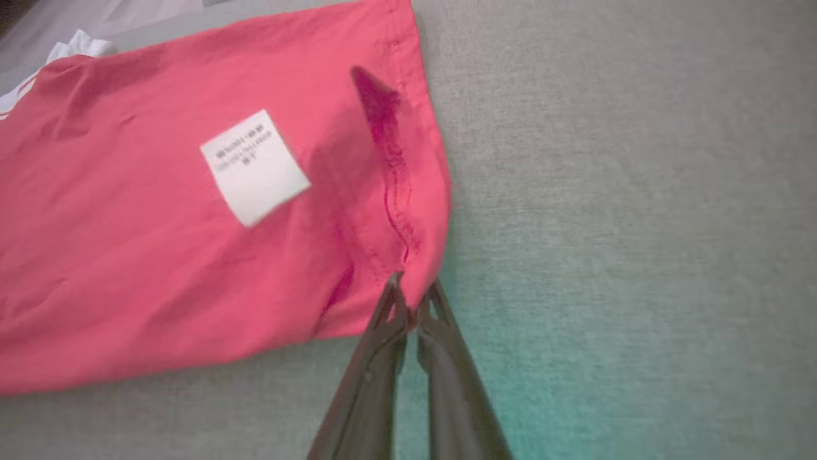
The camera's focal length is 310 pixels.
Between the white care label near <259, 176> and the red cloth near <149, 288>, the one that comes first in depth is the white care label.
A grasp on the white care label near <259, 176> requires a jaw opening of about 0.025 meters.
